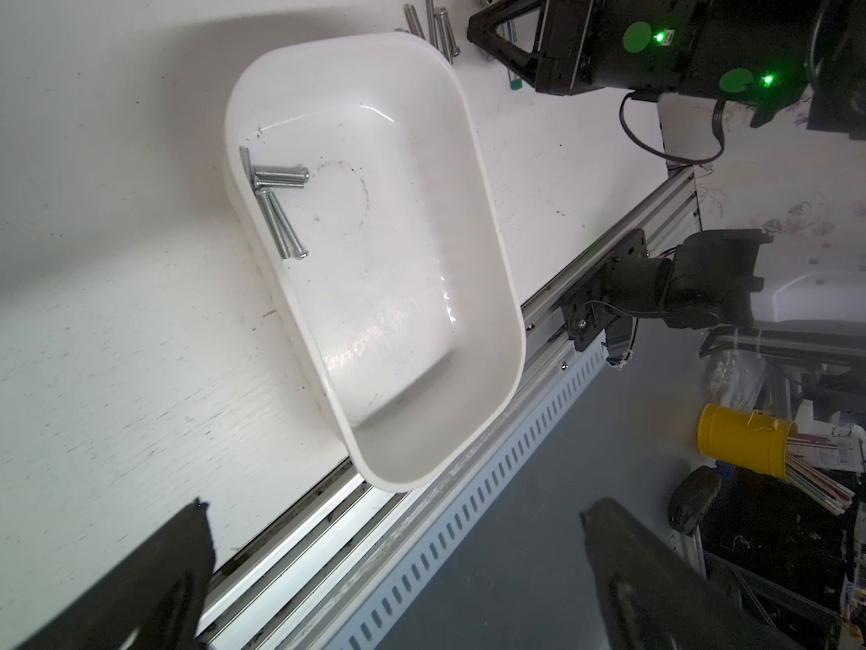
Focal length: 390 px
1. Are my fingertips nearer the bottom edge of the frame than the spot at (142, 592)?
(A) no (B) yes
(A) no
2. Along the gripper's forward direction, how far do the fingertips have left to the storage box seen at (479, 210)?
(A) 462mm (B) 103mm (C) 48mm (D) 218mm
(D) 218mm
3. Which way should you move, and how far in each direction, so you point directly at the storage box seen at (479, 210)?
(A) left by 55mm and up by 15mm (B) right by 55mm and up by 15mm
(B) right by 55mm and up by 15mm
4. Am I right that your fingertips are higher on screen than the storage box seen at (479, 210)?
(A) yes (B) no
(B) no
